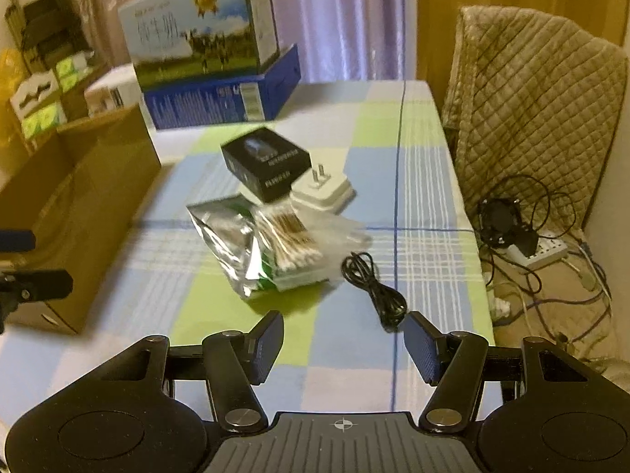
(1) Should I tell someone to clear more table space for the white plug adapter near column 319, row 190 than for the cardboard box near column 214, row 22?
Solution: no
(2) Set down on a tray, which would leave less free space on it, the cardboard box near column 214, row 22 or the white plug adapter?
Solution: the cardboard box
